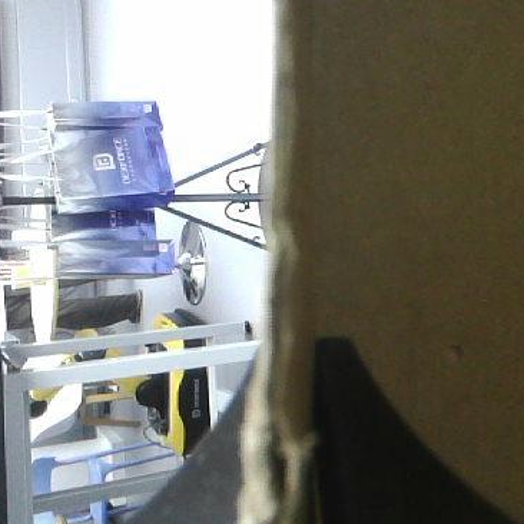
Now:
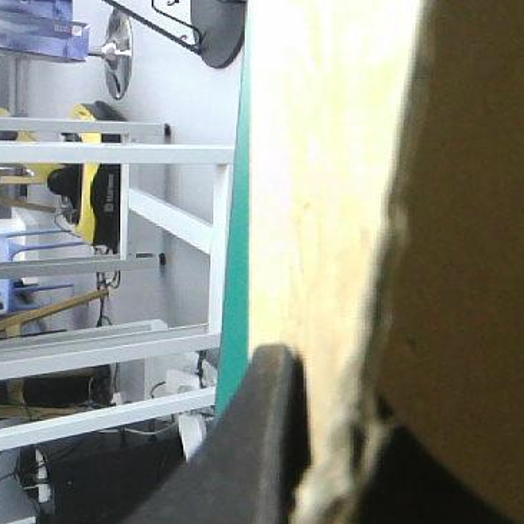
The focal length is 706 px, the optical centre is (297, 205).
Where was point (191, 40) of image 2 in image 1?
[262, 240]
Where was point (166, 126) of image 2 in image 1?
[247, 324]
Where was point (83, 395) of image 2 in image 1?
out of view
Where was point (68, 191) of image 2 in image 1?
[155, 401]
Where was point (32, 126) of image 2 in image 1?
[118, 342]
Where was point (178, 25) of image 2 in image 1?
[250, 228]
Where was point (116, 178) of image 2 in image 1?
[202, 382]
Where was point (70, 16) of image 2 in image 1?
[155, 235]
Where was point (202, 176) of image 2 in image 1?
hidden
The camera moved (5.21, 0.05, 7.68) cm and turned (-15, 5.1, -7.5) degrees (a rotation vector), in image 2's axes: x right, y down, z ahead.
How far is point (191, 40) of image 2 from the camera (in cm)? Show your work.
In image 1: (262, 240)
Lens distortion: small
Corrected for the turn = (262, 240) rotated by (15, -5.1, 7.5) degrees = (205, 43)
Parallax in x = 205 − 191 = 14 px
Pixels from centre = 205 − 297 = -92 px
Depth = (focal length × move right − pixels from centre × move ahead) / parallax = (706 × 5.21 − (-92) × 7.68) / 14 = (3678.26 − (-706.56)) / 14 = 4384.82 / 14 = 313.2 cm
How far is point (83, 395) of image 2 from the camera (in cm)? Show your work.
In image 1: out of view, so can't triangulate
Depth ≈ 381.0 cm
